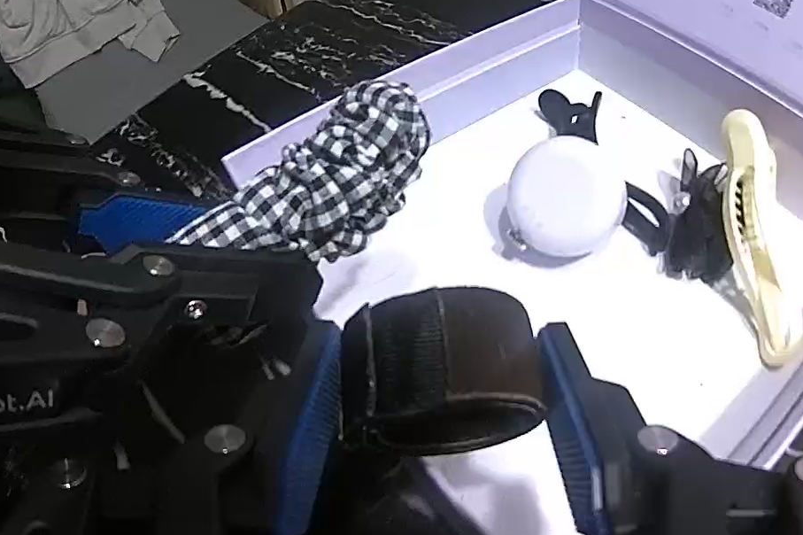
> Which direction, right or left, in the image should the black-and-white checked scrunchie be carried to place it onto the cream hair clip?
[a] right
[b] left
[a]
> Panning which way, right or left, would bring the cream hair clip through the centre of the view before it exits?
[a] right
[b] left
[a]
